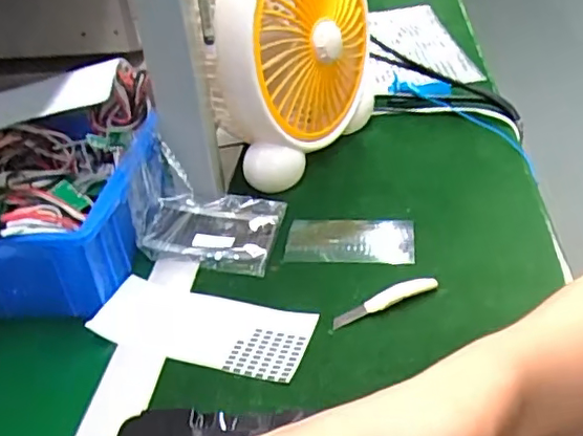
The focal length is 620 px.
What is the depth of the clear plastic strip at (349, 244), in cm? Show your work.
Edges: (286, 240), (414, 243)
Actual size across the view: about 11.3 cm
Size in the image = sqrt((414 - 286)^2 + (243 - 240)^2) = 128 px
Depth = focal length * actual size / size in the image = 620 * 11.3 / 128 = 54.7 cm
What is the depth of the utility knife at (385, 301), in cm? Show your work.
Edges: (333, 320), (435, 278)
Actual size across the view: about 8.3 cm
Size in the image = sqrt((435 - 333)^2 + (320 - 278)^2) = 110 px
Depth = focal length * actual size / size in the image = 620 * 8.3 / 110 = 46.8 cm
